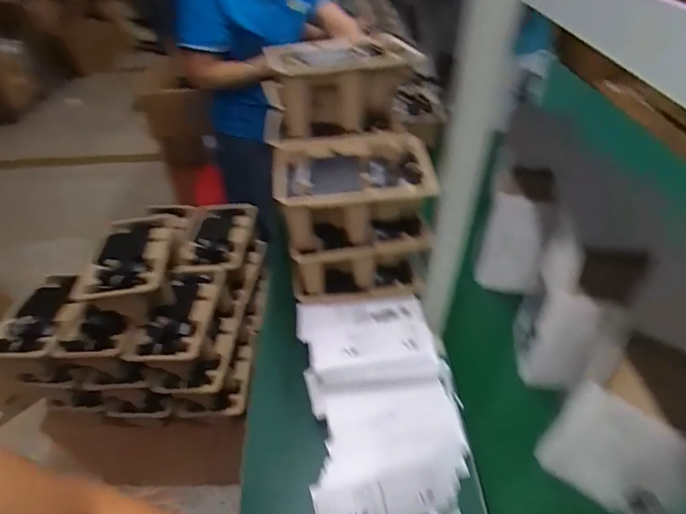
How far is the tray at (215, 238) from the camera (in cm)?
101.5
